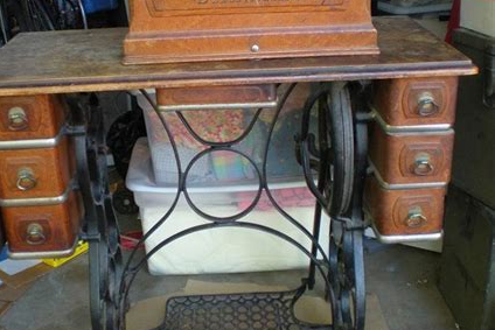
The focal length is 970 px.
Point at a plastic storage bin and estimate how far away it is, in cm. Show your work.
Position in the image: (220, 239)
Endpoints: (140, 211), (325, 239)
Size in the image = √((325 - 140)² + (239 - 211)²) = 187 px
Actual size ≈ 47.5 cm
Depth = focal length · actual size / size in the image = 970 · 47.5 / 187 = 246.4 cm
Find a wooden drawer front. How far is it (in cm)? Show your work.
Position in the image: (217, 97)
Endpoints: (157, 98), (276, 95)
Size in the image = √((276 - 157)² + (98 - 95)²) = 119 px
Actual size ≈ 21.7 cm
Depth = focal length · actual size / size in the image = 970 · 21.7 / 119 = 176.9 cm
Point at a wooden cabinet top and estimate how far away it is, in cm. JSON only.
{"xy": [107, 69], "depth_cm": 174.7}
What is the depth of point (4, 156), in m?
1.781
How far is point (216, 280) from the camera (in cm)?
247.8
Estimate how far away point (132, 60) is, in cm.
176.0
